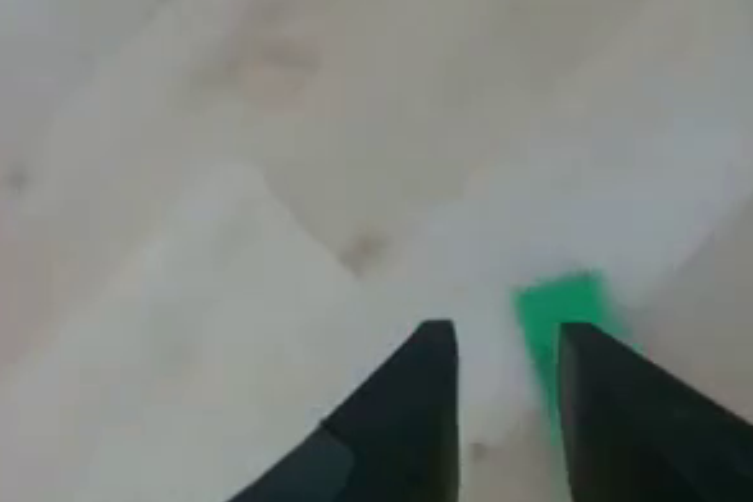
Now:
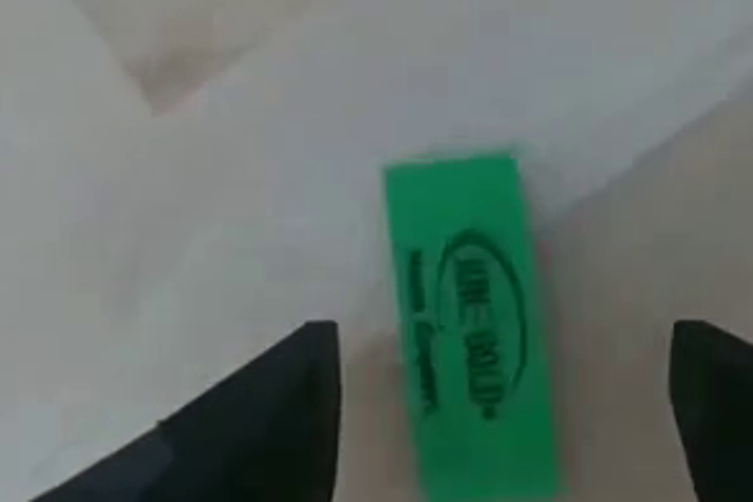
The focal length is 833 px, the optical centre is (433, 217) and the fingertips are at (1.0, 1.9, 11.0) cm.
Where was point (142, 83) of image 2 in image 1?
[343, 261]
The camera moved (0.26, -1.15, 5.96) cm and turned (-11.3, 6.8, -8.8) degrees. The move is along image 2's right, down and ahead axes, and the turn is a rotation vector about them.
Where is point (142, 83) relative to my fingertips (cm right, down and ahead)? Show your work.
In image 1: (343, 261)
Lens distortion: small
Without the rotation = (343, 261) rotated by (11.3, -6.8, 8.8) degrees = (247, 73)
Shift in x = 247 - 142 = 105 px
Pixels from centre = 247 - 433 = -186 px
Depth = (focal length · move right - pixels from centre · move ahead) / shift = (833 · 0.26 - (-186) · 5.96) / 105 = (216.58 - (-1108.56)) / 105 = 1325.14 / 105 = 12.6 cm
Right of the camera = (x - centre x) · depth / focal length = (142 - 433) · 12.6 / 833 = -4.4 cm
Down from the camera = (y - centre y) · depth / focal length = (83 - 217) · 12.6 / 833 = -2.0 cm
From the fingertips = (right, down, depth) - fingertips = (-4.4, -2.0, 12.6) - (1.0, 1.9, 11.0) = (-5.4, -3.9, 1.6) cm
Between the fingers? no
